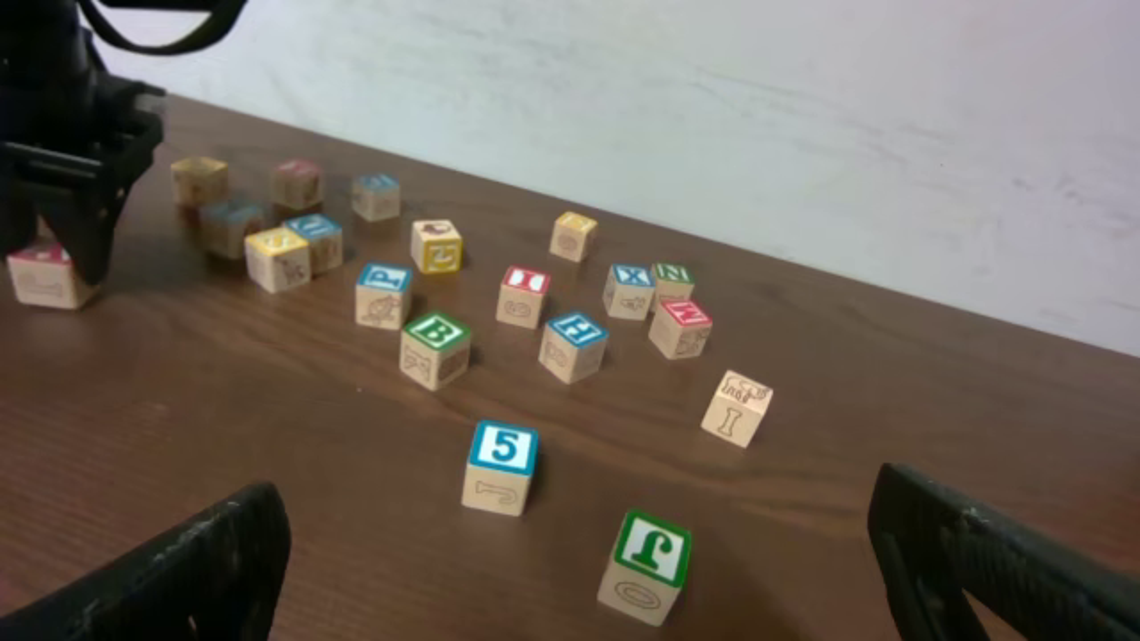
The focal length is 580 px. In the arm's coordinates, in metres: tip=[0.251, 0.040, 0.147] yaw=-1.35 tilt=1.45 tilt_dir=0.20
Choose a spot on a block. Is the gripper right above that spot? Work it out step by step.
Block: at (504, 446)
Where the gripper would land: below the image
Offset right in the image ≈ -0.008 m
Offset up in the image ≈ 0.140 m
Image right, in the arm's axes = (cos(yaw), sin(yaw)) = (cos(-1.35), sin(-1.35)) = (0.219, -0.976)
Image up, in the arm's axes = (-sin(yaw), cos(yaw)) = (0.976, 0.219)
Move = offset right × image right + offset up × image up = -0.008 × (0.219, -0.976) + 0.140 × (0.976, 0.219) = (0.135, 0.038) m
New position = tip + move = (0.251, 0.040) + (0.135, 0.038) = (0.386, 0.078) m
Distance to move = √(0.135² + 0.038²) = 0.140 m
Lined up (within 0.02 m)? 0.140 ≥ 0.02, so no
